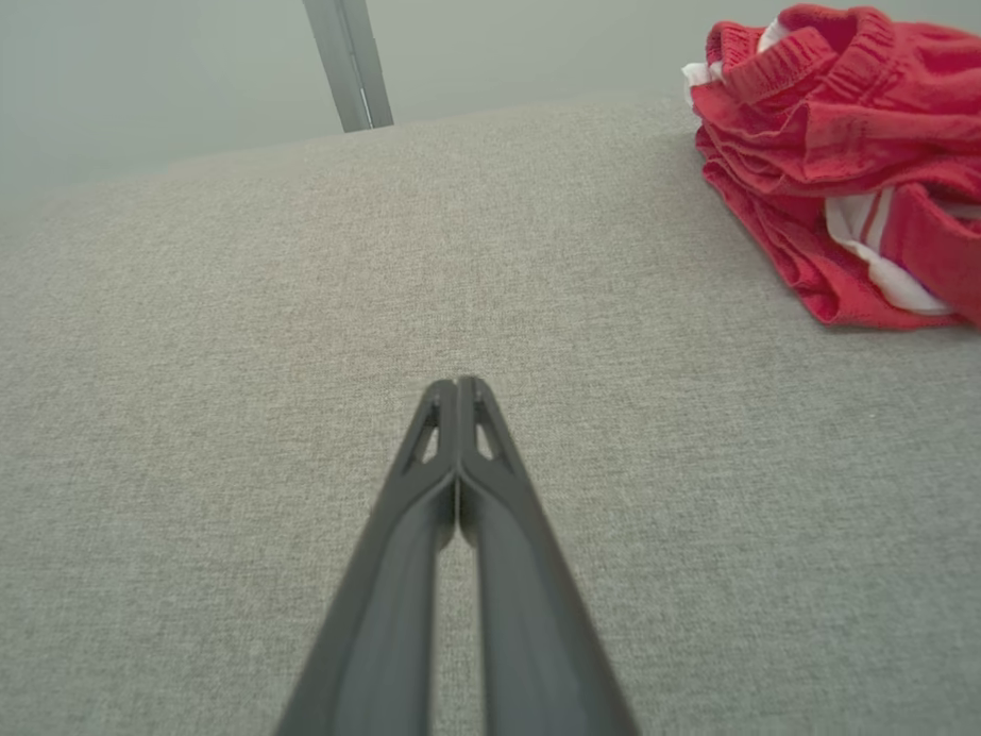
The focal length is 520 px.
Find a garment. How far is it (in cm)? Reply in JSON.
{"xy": [910, 141], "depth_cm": 16.7}
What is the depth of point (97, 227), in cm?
35.4
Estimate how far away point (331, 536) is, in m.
0.169
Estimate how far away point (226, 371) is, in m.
0.225
